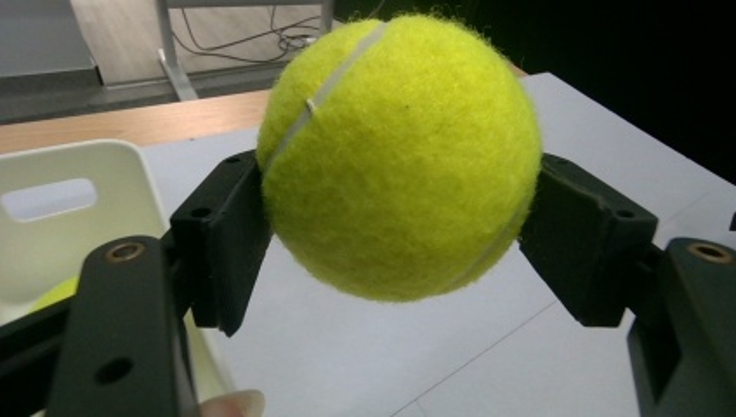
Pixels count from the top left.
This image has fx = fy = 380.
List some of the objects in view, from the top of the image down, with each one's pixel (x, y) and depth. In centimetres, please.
1. black cable: [289, 44], 220.7 cm
2. white plastic basket: [58, 204], 28.6 cm

